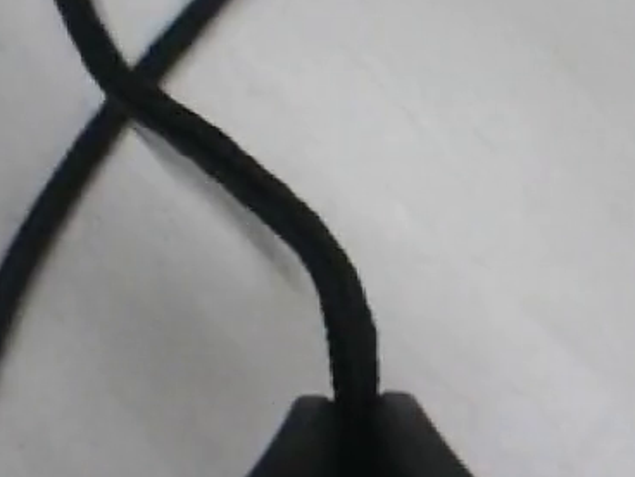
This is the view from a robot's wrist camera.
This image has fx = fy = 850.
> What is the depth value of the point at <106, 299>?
approximately 19.2 cm
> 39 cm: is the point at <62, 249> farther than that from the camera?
nope
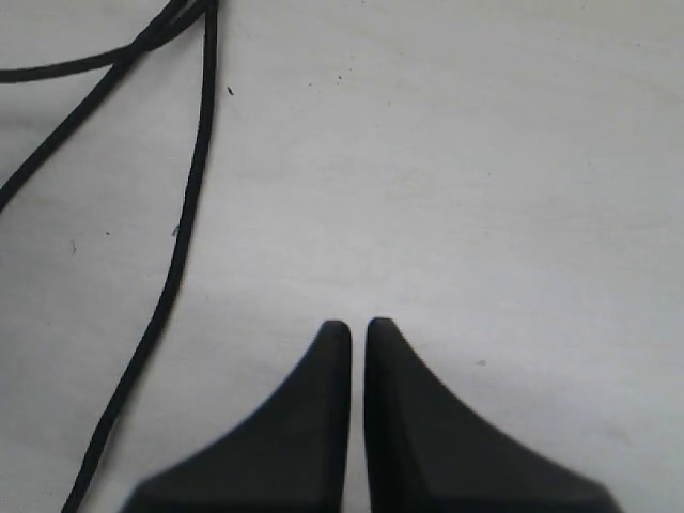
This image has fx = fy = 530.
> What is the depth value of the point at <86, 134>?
approximately 28.4 cm
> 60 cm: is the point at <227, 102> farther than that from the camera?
nope
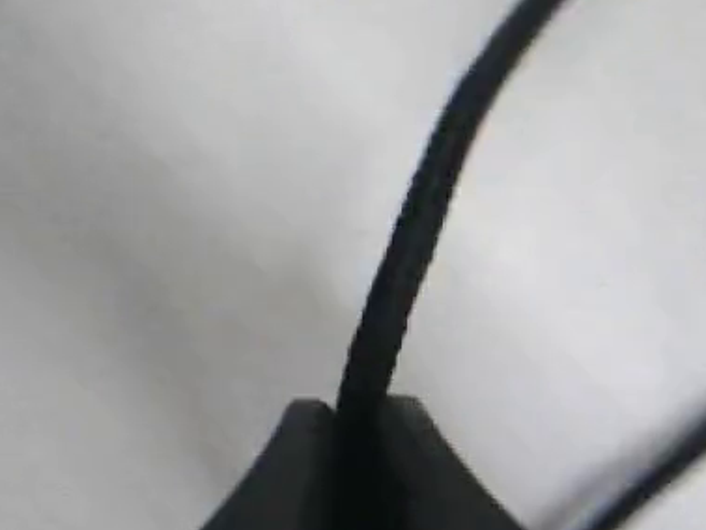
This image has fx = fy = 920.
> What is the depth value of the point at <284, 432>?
approximately 10.5 cm
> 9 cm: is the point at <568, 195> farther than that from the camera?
yep
